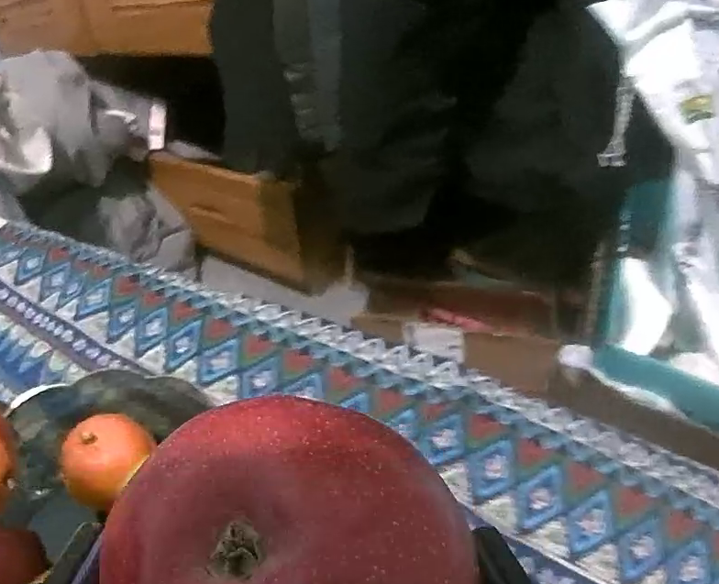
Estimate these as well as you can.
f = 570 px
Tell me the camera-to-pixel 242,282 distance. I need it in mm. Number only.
1011

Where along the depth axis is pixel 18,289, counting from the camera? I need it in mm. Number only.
476

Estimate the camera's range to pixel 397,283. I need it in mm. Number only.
835

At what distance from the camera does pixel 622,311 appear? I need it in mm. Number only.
500

